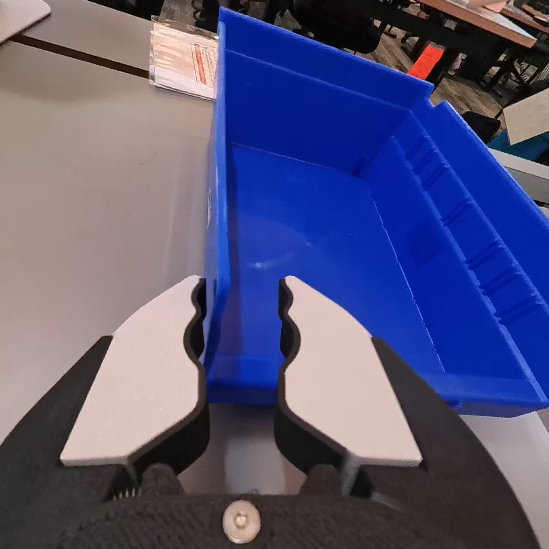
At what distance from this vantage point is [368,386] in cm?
7.9

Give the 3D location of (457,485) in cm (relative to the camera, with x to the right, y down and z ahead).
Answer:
(3.3, 3.9, 5.9)

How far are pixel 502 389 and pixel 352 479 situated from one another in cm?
16.8

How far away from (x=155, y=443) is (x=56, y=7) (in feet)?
1.840

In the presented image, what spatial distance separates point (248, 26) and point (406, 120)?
178 millimetres

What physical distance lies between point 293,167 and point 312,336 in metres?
0.295

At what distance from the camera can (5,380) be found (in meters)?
0.143

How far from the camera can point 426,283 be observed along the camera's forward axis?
0.936 feet

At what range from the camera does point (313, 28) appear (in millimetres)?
1921

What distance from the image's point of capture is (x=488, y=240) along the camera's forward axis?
250mm

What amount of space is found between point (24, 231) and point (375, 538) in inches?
9.63

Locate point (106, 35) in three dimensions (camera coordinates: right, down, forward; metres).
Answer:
(-0.211, -0.292, 0.402)

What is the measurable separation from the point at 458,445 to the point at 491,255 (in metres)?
0.217

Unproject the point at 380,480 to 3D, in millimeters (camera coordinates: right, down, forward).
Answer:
(19, 39, 59)

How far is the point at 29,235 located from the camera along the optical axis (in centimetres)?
19.7

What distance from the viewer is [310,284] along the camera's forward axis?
26.1 centimetres

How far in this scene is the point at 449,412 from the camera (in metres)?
0.074

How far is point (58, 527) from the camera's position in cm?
4.6
